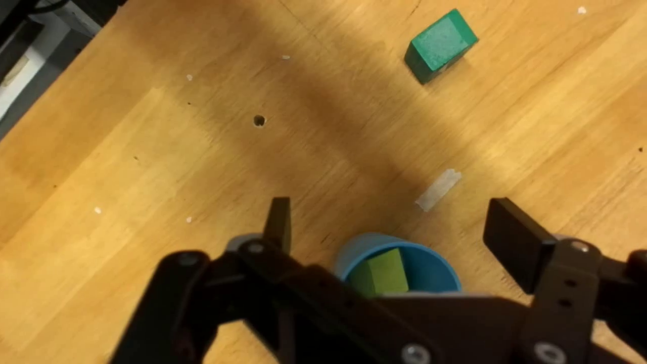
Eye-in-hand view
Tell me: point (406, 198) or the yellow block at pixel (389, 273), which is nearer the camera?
The yellow block at pixel (389, 273).
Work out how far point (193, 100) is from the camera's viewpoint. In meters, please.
0.321 meters.
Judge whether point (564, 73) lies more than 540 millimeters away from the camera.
No.
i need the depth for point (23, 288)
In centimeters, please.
34.0 centimeters.
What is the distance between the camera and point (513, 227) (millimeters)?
139 millimeters.
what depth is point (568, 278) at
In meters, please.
0.094 meters.
